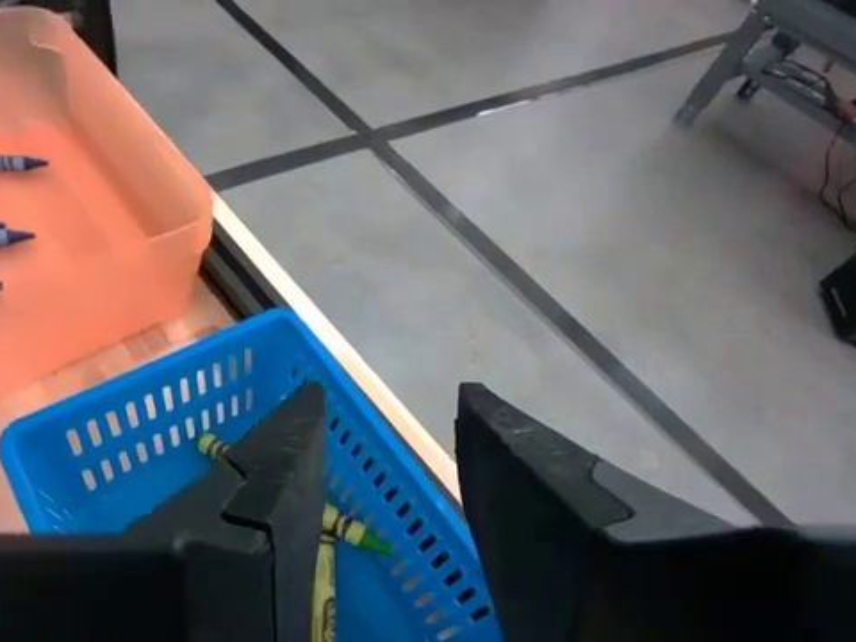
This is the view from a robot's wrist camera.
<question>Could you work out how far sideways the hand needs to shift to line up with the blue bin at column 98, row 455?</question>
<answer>About 4.0 inches to the left.</answer>
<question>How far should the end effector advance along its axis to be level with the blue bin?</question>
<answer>About 3.3 inches along the axis.</answer>
